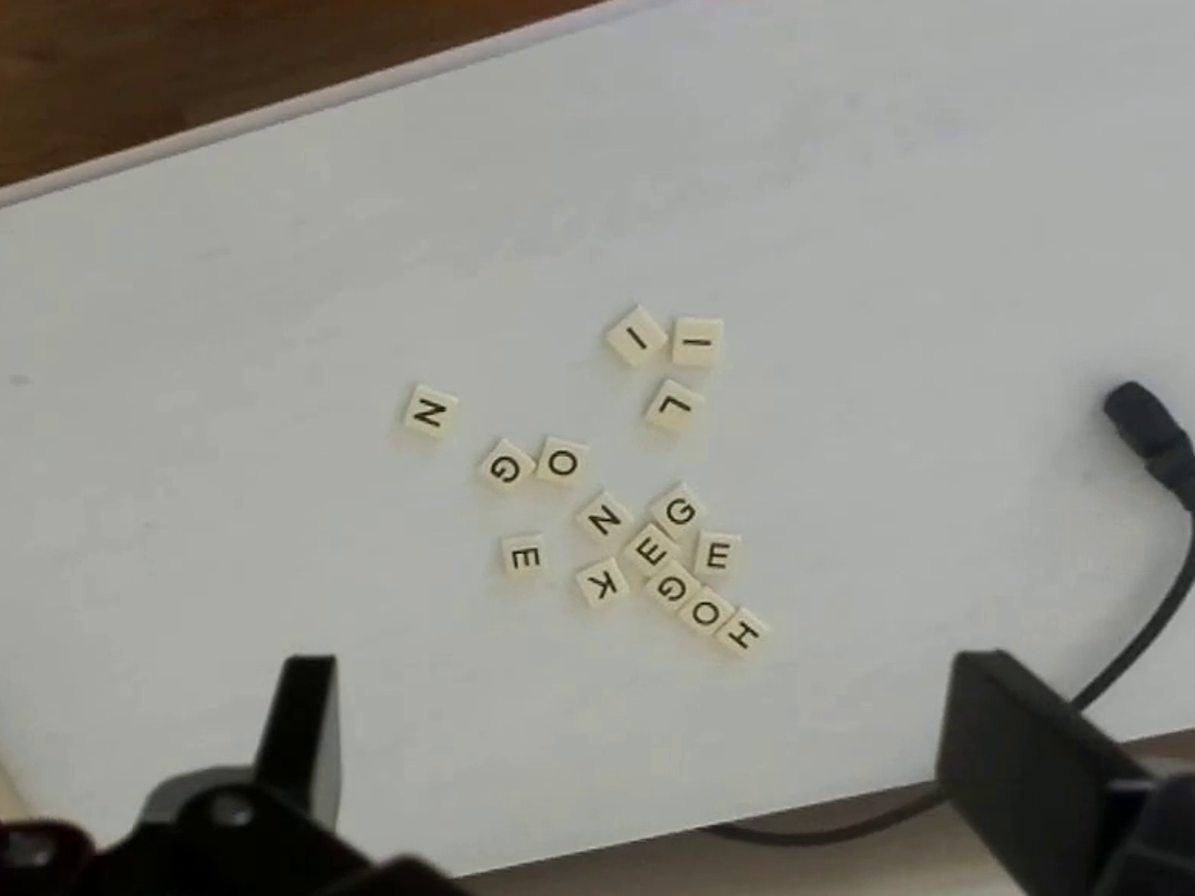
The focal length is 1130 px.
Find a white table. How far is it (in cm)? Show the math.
Pixel: (182, 457)
Endpoints: (361, 87), (520, 862)
Apparent size = √((520 − 361)² + (862 − 87)²) = 791 px
True size ≈ 35.8 cm
Distance = focal length × true size / apparent size = 1130 × 35.8 / 791 = 51.1 cm
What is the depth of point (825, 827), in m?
0.560
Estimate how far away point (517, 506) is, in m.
0.482
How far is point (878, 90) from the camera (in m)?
0.413
